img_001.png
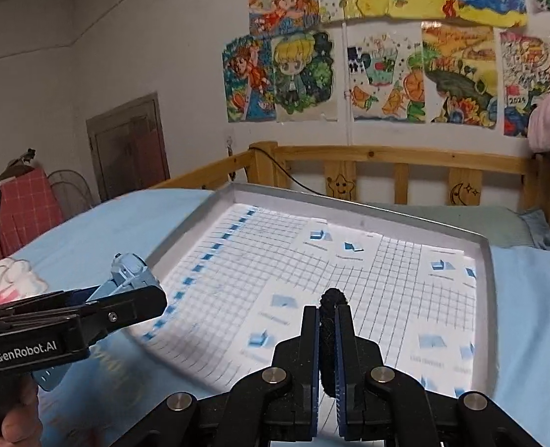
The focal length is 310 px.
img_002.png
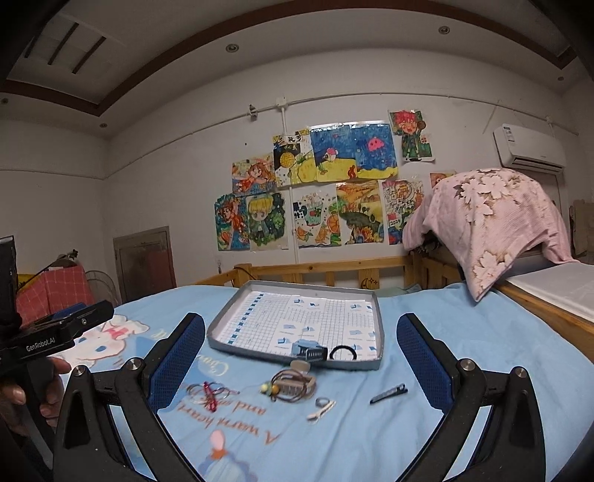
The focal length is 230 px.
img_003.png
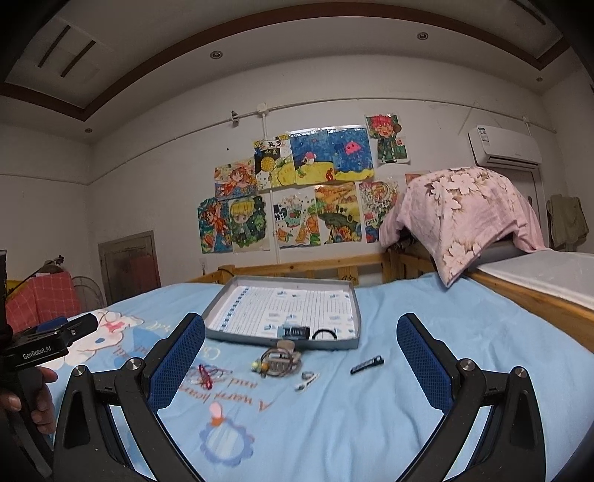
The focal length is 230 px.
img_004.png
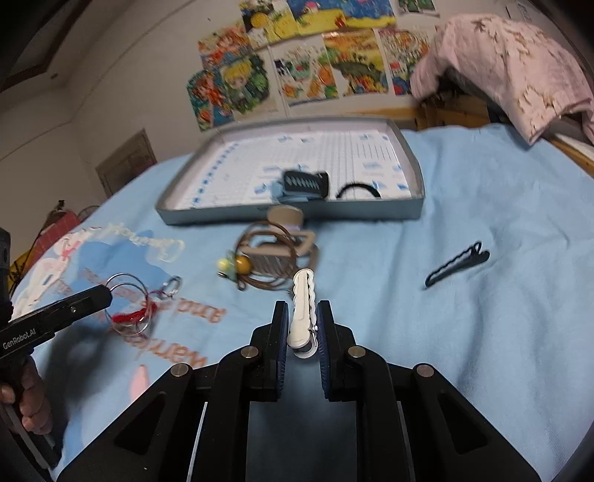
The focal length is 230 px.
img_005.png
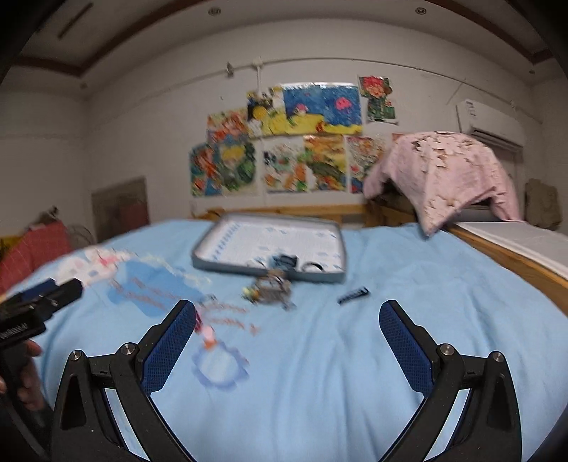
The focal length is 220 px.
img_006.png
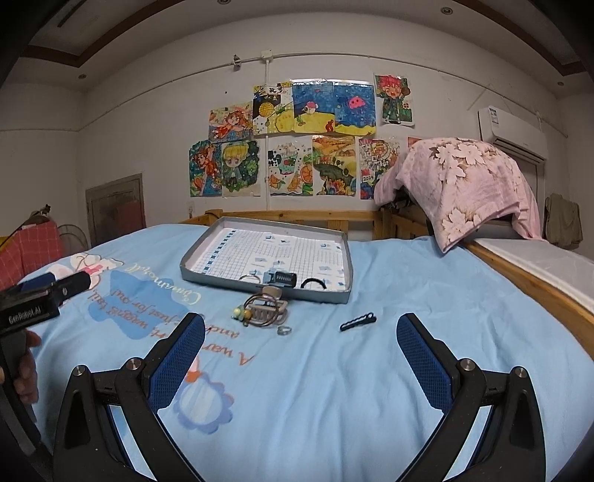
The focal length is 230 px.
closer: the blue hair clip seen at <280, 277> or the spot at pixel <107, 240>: blue hair clip seen at <280, 277>
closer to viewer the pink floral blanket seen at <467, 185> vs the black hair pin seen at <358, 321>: black hair pin
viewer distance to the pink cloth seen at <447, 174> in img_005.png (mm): 517
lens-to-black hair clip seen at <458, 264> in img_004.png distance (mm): 132
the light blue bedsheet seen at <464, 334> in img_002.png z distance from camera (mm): 329
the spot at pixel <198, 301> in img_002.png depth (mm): 580
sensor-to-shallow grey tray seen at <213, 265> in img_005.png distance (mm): 463
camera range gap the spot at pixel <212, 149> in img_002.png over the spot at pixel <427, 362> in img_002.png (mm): 1401
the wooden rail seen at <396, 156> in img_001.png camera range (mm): 972
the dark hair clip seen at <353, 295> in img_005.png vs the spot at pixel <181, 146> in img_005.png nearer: dark hair clip seen at <353, 295> in img_005.png
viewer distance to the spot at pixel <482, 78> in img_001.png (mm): 752
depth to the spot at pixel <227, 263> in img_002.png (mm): 1516
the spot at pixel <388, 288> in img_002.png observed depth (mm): 1239
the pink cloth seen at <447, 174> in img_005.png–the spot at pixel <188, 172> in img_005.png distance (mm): 1558
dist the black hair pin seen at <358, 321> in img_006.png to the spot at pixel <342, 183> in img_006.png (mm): 1119
